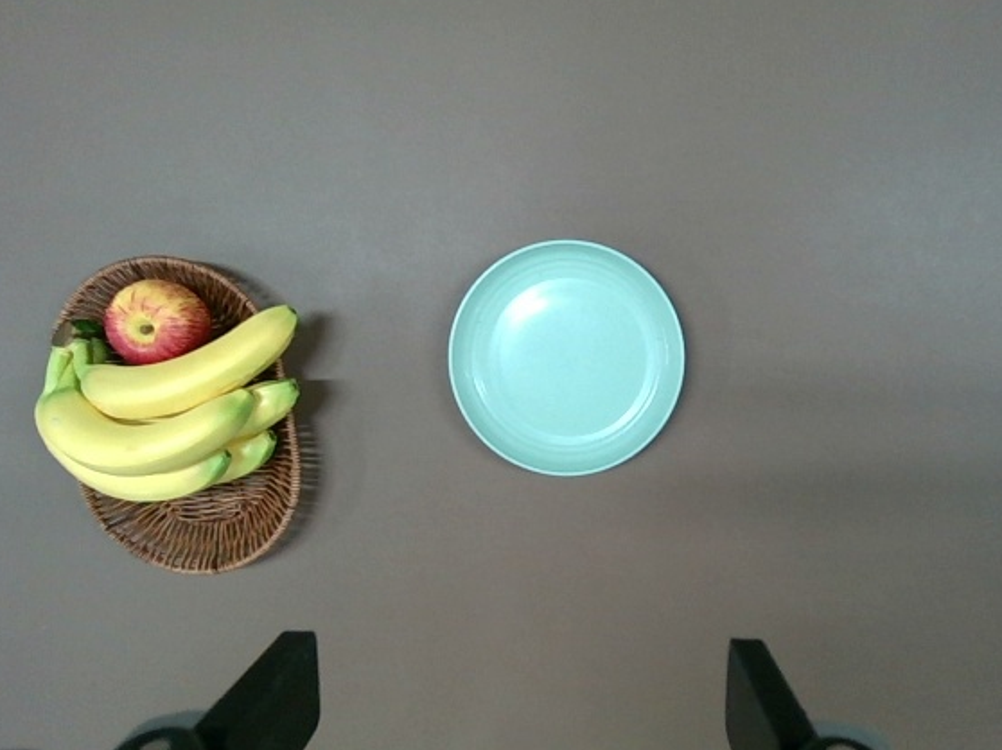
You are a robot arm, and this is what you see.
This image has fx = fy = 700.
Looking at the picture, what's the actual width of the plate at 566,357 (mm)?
About 200 mm, judging by the image.
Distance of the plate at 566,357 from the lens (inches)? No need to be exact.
Approximately 24 in.
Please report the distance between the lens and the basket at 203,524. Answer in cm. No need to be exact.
Around 64 cm.
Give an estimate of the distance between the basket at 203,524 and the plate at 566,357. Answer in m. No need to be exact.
0.37 m or so.
